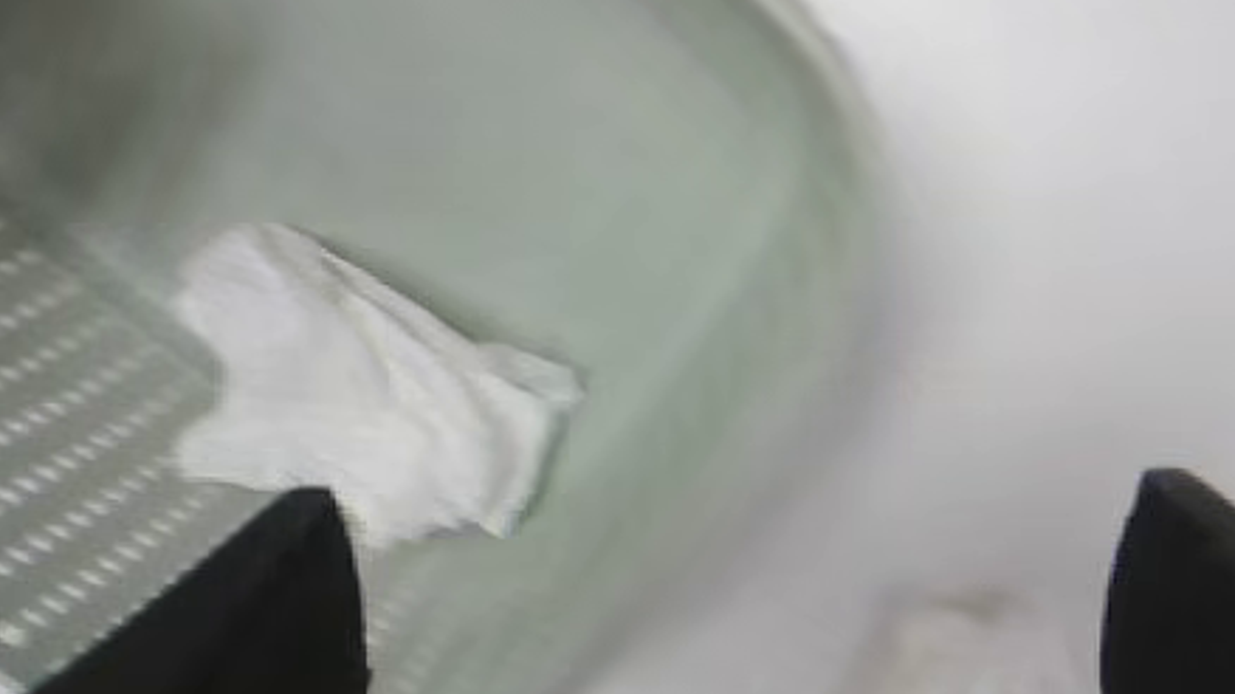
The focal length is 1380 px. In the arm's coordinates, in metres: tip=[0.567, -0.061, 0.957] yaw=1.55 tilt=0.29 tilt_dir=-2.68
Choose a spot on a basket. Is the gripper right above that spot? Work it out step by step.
Basket: pixel (779, 162)
Going straight down, the gripper lands at: (839, 291)
Offset right in the image ≈ -0.013 m
Offset up in the image ≈ 0.027 m
Image right, in the arm's axes = (cos(yaw), sin(yaw)) = (cos(1.55), sin(1.55)) = (0.021, 1.000)
Image up, in the arm's axes = (-sin(yaw), cos(yaw)) = (-1.000, 0.021)
Move = offset right × image right + offset up × image up = -0.013 × (0.021, 1.000) + 0.027 × (-1.000, 0.021) = (-0.027, -0.012) m
New position = tip + move = (0.567, -0.061) + (-0.027, -0.012) = (0.540, -0.073) m
Length of the move = √((-0.027)² + (-0.012)²) = 0.030 m
Lined up (within 0.02 m)? 0.030 ≥ 0.02, so no
